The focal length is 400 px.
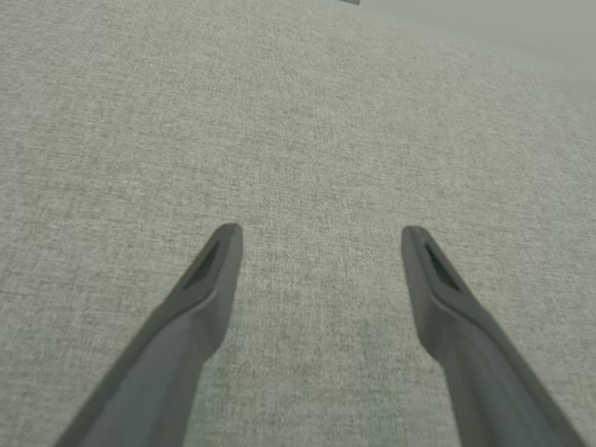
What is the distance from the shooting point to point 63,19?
0.671 feet

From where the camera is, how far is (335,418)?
116 millimetres

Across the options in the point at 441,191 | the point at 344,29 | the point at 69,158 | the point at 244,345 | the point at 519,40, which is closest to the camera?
the point at 244,345

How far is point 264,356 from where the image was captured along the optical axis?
12.2cm

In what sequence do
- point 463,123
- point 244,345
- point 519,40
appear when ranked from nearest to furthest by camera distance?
1. point 244,345
2. point 463,123
3. point 519,40

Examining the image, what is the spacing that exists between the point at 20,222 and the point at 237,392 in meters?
0.089

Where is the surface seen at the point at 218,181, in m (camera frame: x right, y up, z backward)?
(-0.031, 0.017, -0.157)

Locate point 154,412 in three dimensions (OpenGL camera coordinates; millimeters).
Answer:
(-23, -30, -64)

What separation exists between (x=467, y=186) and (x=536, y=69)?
21.3 cm

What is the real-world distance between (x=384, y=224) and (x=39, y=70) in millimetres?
166

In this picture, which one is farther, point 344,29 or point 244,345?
point 344,29

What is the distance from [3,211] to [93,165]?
1.29 inches

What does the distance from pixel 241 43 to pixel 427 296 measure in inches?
7.75

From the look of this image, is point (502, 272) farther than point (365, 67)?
No

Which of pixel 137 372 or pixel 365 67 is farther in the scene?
pixel 365 67

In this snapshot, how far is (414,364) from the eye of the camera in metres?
0.130

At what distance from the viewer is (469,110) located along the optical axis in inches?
9.37

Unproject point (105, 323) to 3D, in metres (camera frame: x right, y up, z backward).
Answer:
(-0.056, -0.029, -0.117)

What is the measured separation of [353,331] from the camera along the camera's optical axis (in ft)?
0.434

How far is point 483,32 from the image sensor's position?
65.4cm

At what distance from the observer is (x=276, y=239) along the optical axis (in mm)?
147

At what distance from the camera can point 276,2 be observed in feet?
0.936

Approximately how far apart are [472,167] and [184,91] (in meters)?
0.148
